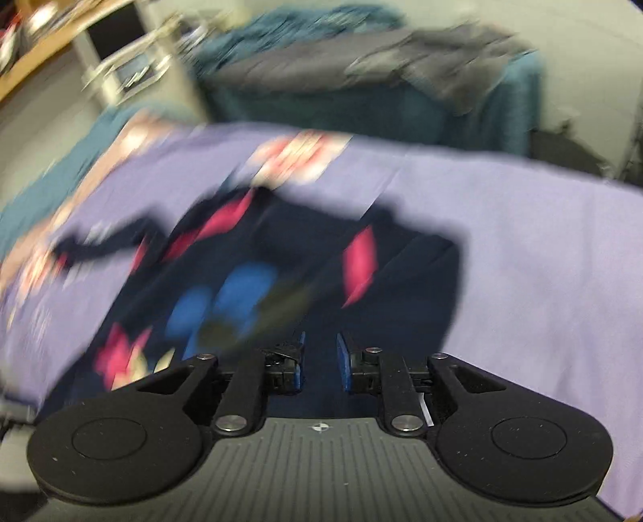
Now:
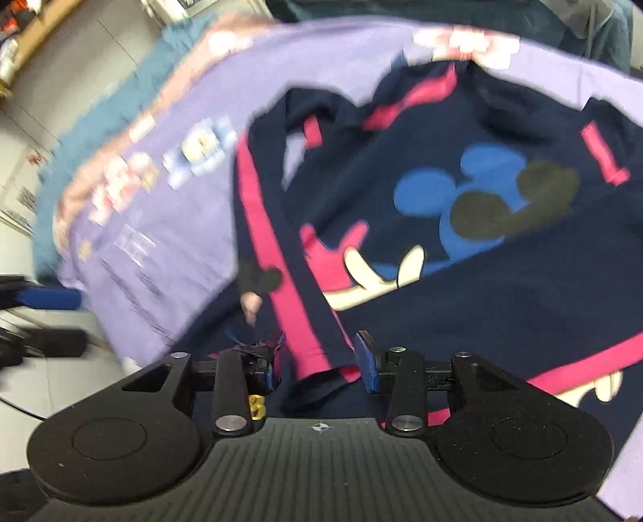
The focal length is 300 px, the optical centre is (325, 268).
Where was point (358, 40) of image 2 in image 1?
[212, 157]
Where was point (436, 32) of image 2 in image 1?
[274, 144]
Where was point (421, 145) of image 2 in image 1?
[193, 274]
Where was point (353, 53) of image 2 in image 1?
[201, 172]
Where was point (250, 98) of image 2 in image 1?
[125, 212]
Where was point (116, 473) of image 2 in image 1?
on the gripper
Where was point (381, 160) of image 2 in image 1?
[164, 287]
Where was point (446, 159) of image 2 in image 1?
[204, 288]
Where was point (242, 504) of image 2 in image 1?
on the gripper
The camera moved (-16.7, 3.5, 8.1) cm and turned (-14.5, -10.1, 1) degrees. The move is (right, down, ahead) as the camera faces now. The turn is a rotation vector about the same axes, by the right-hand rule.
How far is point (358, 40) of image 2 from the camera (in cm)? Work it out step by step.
Same point in image 1: (212, 157)
Lens distortion: too large to triangulate
Estimated depth: about 34.5 cm
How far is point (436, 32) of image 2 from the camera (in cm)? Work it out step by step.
Same point in image 1: (274, 144)
Lens distortion: too large to triangulate
Estimated depth: about 30.0 cm
